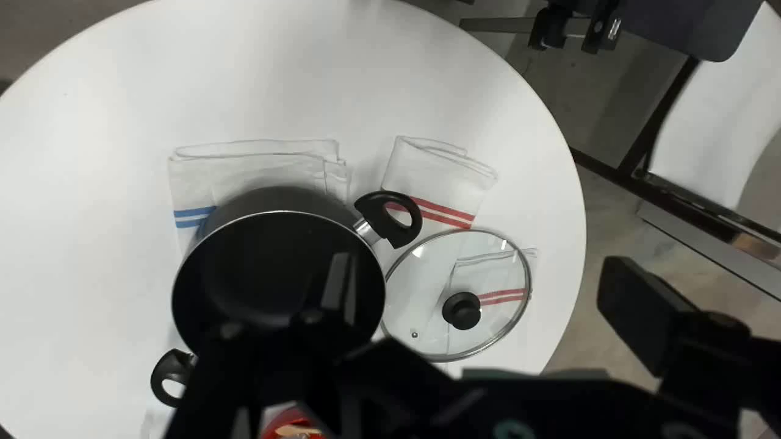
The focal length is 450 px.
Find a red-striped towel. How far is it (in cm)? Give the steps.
Pixel: (436, 173)
Opposite edges: (419, 241), (451, 145)
Size in pixels = sqrt((451 - 419)^2 + (241 - 145)^2) = 101 px
True size ≈ 14.5 cm
Depth = focal length * true size / size in pixels = 450 * 14.5 / 101 = 64.6 cm
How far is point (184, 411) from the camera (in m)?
0.08
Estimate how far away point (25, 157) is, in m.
0.50
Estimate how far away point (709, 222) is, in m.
1.09
